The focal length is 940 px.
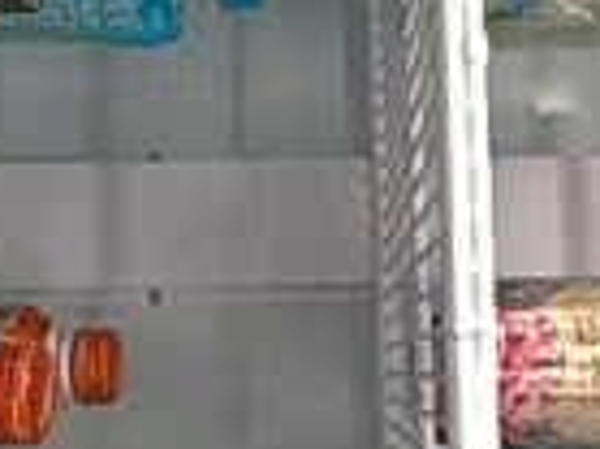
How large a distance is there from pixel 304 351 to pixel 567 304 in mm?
305

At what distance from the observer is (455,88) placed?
29.2cm

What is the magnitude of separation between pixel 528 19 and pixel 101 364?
0.28 m

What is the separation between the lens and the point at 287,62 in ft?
2.17

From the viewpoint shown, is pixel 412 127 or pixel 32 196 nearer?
pixel 412 127

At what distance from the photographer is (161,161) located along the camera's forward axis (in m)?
0.64

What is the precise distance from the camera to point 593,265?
613 millimetres

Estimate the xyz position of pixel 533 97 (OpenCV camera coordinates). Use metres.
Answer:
(0.165, -0.090, 0.654)

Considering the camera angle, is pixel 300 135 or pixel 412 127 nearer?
pixel 412 127

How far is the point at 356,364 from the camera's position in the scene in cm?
62.1

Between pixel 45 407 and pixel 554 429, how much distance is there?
7.30 inches

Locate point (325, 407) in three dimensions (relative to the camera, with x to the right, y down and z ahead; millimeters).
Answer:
(18, 122, 617)

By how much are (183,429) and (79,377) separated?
7.02 inches

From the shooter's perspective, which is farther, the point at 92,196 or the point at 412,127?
the point at 92,196

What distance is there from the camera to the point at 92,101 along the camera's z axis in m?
0.66

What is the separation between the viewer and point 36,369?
1.141 ft

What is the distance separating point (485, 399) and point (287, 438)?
1.159 ft

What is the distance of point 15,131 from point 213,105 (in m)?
0.14

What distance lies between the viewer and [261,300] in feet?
2.06

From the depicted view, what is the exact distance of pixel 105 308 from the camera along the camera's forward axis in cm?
62.9

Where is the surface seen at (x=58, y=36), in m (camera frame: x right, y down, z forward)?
(-0.124, -0.097, 0.504)
